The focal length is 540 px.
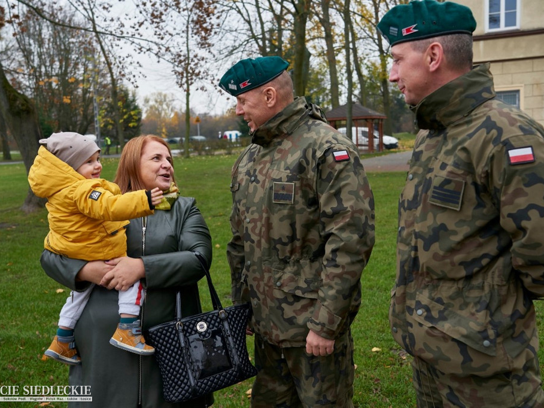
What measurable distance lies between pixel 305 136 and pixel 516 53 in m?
18.5

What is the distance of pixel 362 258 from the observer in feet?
8.92

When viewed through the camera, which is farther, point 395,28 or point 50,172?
point 50,172

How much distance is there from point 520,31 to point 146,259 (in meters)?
19.0

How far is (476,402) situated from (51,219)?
7.51ft

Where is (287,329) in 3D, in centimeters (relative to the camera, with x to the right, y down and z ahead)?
(8, 67, 292)

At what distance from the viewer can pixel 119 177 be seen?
3.26 metres

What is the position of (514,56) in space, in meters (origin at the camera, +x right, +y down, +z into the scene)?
(8.46, -5.15, 18.73)

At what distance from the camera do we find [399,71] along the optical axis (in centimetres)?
241

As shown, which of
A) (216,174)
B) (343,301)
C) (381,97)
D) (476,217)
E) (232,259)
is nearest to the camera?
(476,217)

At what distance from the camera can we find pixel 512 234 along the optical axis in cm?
207

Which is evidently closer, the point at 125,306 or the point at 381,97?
the point at 125,306

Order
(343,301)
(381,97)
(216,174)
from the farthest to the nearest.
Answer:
(381,97) → (216,174) → (343,301)

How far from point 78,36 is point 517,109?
2282cm

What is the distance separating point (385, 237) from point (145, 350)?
688cm

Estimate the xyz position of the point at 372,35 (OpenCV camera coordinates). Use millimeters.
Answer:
(5931, -9935, 31852)

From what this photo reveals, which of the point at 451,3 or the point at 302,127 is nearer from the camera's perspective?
the point at 451,3

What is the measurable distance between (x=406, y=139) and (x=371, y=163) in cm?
2636

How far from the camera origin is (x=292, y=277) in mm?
2893

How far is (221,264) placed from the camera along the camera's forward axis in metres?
8.51

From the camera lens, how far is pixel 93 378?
2.97 meters

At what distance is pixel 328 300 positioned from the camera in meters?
2.70

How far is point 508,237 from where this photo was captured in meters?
2.14
